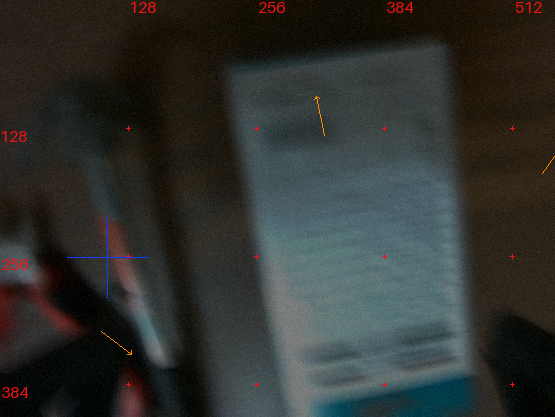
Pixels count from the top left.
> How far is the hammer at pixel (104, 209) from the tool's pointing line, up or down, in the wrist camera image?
A correction of 1.9 cm up.
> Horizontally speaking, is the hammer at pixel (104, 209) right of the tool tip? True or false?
False.
